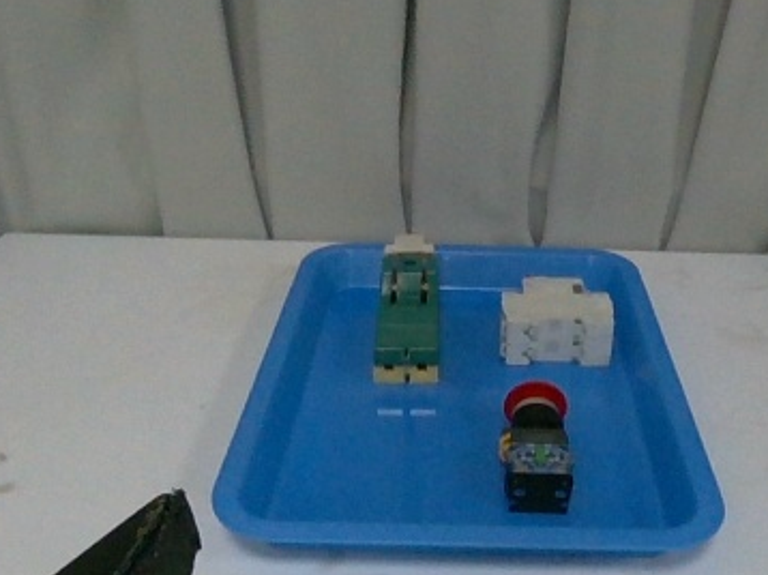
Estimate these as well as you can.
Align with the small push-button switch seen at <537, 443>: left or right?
right
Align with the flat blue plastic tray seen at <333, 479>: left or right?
left
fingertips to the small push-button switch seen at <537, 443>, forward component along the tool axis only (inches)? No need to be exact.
around 12 inches
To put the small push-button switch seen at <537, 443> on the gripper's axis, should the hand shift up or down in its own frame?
down
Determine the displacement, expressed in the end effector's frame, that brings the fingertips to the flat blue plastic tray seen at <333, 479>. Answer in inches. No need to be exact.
left by 3 inches, down by 10 inches, forward by 12 inches
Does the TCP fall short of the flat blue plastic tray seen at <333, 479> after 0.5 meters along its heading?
no
